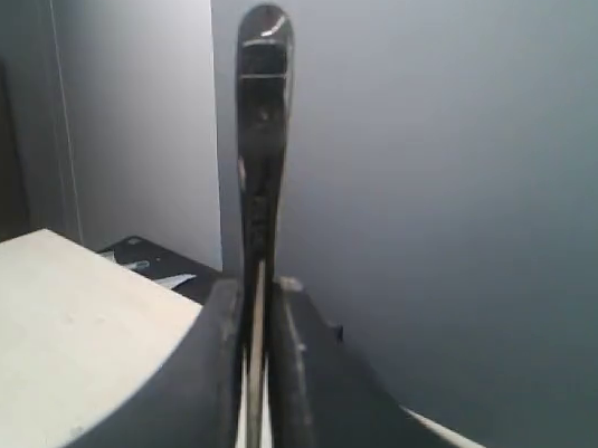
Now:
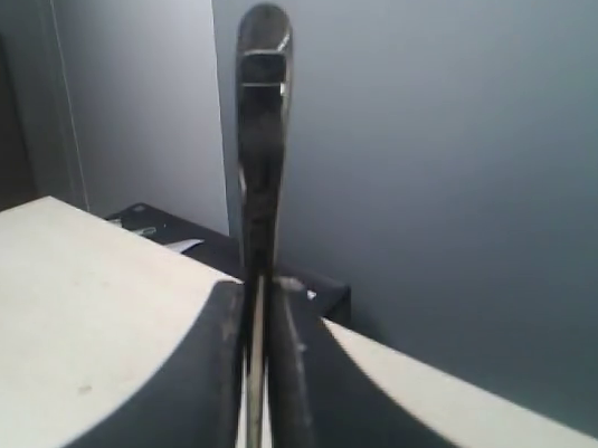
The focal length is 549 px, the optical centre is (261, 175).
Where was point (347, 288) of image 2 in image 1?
[339, 328]
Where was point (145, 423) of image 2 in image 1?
on the gripper
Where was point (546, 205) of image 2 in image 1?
[532, 252]
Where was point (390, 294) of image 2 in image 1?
[380, 335]
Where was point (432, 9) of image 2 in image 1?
[422, 61]
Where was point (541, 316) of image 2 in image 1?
[528, 363]
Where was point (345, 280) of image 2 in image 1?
[338, 321]
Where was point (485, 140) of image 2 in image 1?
[473, 187]
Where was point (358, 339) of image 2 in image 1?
hidden
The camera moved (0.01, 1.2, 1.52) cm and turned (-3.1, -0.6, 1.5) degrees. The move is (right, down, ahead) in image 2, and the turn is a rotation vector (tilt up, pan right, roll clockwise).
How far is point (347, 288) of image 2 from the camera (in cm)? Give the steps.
In image 1: (339, 328)
Lens distortion: small
With the camera's turn undone = (339, 328) rotated by (3.1, 0.6, -1.5) degrees = (347, 295)
Disparity in y = 295 - 288 = 7 px, too small to triangulate
Estimated depth ≈ 81.0 cm
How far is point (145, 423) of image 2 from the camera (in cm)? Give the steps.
In image 1: it moves with the camera, so can't triangulate
Estimated depth ≈ 6.5 cm
